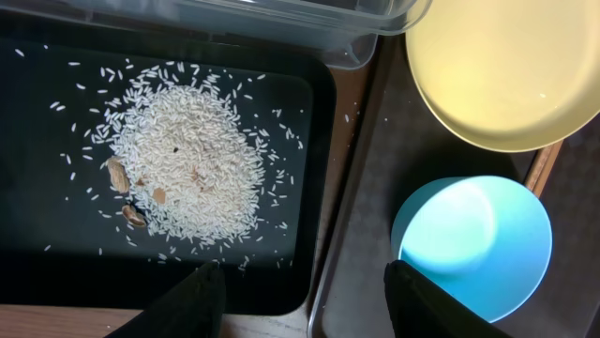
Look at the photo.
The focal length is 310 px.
[INFO] left or right from the gripper to the black tray at [61, 276]: Left
[INFO] depth reading for the black tray at [61, 276]: 239 mm
[INFO] Image-frame vertical shift to point the gripper at the black tray at [61, 276]: Down
